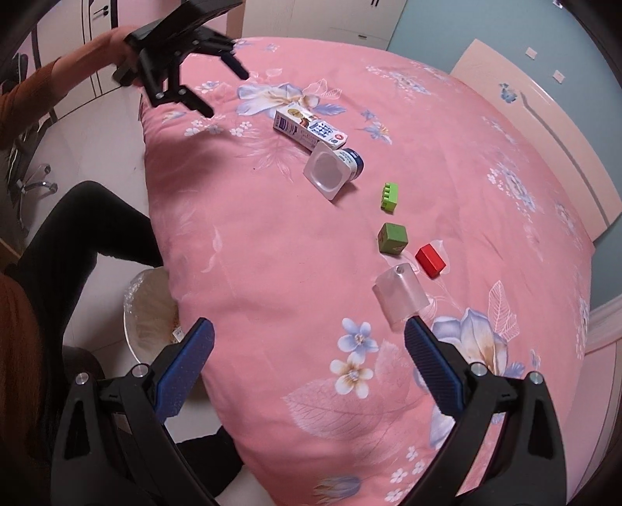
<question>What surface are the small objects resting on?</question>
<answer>They are resting on a bed with a pink floral cover.</answer>
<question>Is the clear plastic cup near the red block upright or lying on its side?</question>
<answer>The clear cup is lying on its side.</answer>
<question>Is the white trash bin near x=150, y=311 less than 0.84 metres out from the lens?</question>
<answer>yes</answer>
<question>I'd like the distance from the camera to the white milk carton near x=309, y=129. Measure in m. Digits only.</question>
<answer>0.338</answer>
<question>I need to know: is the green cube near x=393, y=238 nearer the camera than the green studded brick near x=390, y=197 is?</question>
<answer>yes</answer>
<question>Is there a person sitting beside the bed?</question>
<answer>Yes, a person in dark trousers is sitting beside the bed.</answer>
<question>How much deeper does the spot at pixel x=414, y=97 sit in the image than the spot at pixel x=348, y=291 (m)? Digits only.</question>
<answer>0.392</answer>
